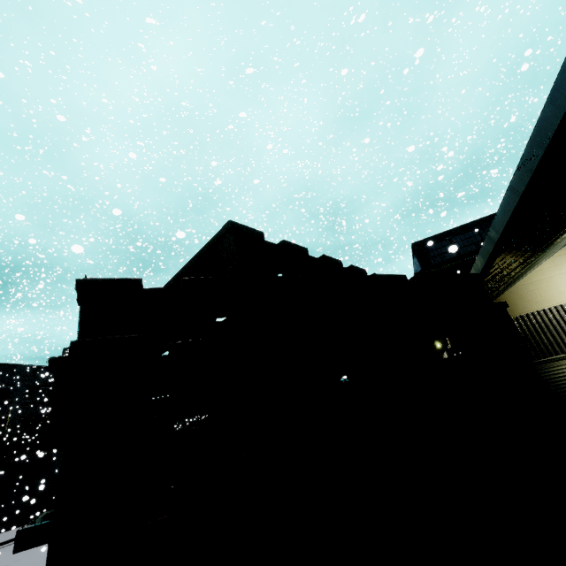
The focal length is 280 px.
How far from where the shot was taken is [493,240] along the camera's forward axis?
13.5 feet

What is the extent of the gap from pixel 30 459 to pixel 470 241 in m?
37.2

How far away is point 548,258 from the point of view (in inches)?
391

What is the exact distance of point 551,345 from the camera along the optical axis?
918 cm

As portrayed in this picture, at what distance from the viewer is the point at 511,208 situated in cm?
337

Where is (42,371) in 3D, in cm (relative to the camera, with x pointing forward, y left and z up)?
(3441, 2919, -1081)

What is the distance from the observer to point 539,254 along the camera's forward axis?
7359 millimetres

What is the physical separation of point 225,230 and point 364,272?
3.37 ft

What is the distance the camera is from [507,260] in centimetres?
529

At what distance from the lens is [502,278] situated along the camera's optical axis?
269 inches

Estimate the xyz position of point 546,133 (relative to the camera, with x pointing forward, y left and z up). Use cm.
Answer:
(241, -225, 128)

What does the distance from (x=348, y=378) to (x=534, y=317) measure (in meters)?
12.1

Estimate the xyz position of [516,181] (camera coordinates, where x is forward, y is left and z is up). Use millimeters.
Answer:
(3047, -2518, 1090)

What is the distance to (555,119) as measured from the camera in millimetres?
2281

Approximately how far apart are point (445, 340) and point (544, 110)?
1210 centimetres

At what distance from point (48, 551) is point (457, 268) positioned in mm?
12658

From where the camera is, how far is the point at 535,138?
8.34 feet
